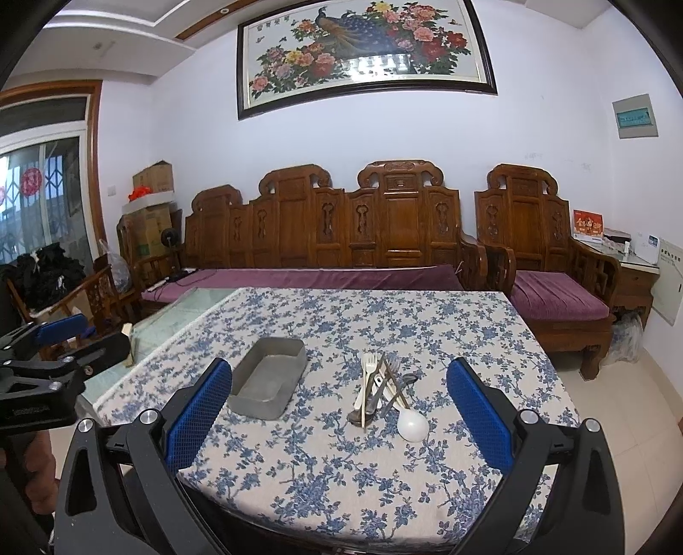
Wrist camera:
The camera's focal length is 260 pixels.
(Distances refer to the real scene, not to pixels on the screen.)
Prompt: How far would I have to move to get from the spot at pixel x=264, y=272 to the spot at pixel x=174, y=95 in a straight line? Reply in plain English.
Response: A straight line from the spot at pixel x=264, y=272 to the spot at pixel x=174, y=95 would be 6.6 ft long.

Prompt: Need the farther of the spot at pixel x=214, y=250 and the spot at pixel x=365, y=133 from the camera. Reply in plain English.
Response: Checking the spot at pixel x=214, y=250 against the spot at pixel x=365, y=133, the farther from the camera turns out to be the spot at pixel x=214, y=250.

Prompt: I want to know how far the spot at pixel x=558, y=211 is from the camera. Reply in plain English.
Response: Looking through the camera, the spot at pixel x=558, y=211 is about 3.9 ft away.

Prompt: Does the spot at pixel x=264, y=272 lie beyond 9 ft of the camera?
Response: no

